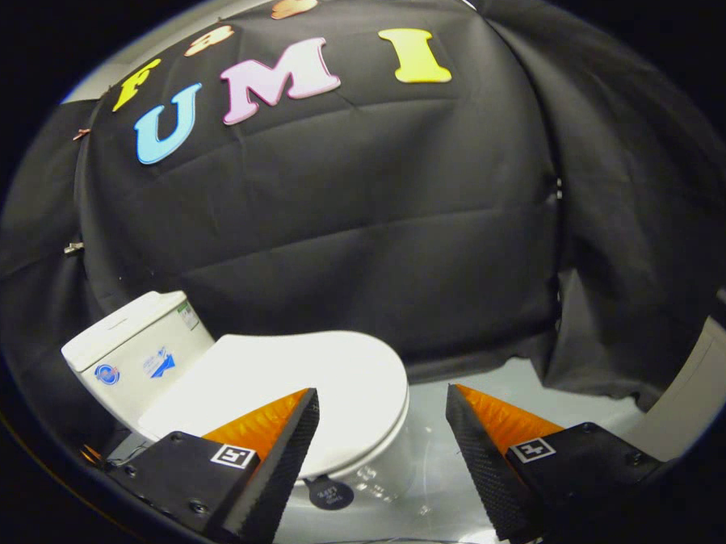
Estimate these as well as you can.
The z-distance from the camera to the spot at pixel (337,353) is 44 cm.
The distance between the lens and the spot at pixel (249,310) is 78 cm.
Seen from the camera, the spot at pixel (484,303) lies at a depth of 76 cm.
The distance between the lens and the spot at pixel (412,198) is 66 cm.
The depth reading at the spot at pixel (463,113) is 57 cm.
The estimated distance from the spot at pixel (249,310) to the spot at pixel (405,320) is 49 cm.
